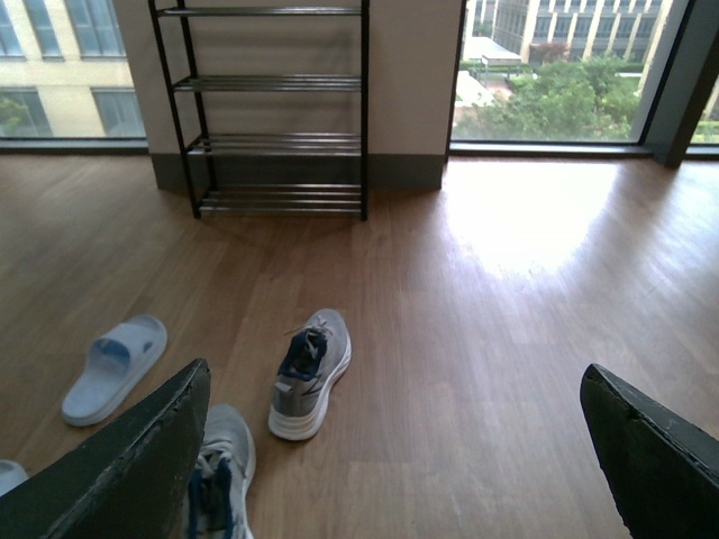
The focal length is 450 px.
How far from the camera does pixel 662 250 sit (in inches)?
44.60

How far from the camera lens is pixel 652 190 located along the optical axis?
1.461 meters

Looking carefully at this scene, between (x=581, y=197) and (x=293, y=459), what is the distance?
4.026 feet

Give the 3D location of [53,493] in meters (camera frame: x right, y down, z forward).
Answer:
(-0.042, 0.030, 0.061)

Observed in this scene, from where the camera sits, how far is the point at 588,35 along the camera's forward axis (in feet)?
5.208

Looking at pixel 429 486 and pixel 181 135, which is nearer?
pixel 429 486

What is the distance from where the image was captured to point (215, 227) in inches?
47.41

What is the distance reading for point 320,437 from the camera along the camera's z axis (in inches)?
26.31

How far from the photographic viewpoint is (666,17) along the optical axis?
1540 mm

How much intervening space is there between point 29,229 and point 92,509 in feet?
4.592

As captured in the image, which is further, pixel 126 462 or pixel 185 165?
pixel 185 165

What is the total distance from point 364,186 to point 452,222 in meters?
0.269

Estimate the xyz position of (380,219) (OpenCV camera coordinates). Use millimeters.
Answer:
(58, -156, 1264)

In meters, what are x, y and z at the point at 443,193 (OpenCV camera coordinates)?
(0.266, -0.260, 1.430)

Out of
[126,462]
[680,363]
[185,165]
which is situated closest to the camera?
[126,462]

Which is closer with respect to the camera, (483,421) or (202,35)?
(483,421)

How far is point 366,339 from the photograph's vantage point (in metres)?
0.844

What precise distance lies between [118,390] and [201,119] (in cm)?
87.4

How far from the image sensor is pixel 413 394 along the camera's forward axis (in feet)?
2.410

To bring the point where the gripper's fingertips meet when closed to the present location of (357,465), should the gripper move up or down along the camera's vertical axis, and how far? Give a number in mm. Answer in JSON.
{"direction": "down", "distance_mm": 247}

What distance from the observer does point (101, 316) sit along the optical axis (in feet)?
2.919

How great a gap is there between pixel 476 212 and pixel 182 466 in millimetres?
1306

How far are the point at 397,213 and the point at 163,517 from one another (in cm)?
124.9

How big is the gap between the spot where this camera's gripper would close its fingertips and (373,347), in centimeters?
73.5

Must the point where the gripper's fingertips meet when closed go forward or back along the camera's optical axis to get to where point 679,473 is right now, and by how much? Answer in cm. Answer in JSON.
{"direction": "back", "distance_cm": 2.8}

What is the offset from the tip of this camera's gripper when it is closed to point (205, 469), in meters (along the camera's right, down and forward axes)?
(-0.184, 0.200, 0.406)

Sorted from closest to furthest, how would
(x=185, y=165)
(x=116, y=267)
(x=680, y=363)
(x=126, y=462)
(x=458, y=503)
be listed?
(x=126, y=462) → (x=458, y=503) → (x=680, y=363) → (x=116, y=267) → (x=185, y=165)
